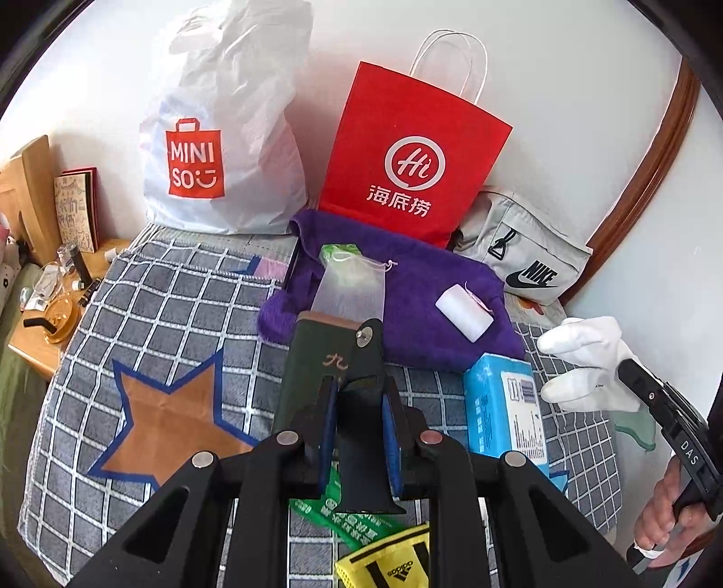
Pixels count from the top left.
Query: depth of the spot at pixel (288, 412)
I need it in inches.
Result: about 7.6 in
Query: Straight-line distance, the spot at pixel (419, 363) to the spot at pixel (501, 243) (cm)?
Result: about 28.7 cm
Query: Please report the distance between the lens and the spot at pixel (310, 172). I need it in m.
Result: about 0.428 m
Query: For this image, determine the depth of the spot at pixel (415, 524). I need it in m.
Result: about 0.210 m
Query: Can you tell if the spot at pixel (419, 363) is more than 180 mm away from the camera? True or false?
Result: true
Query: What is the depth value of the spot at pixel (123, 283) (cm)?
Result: about 25.1 cm
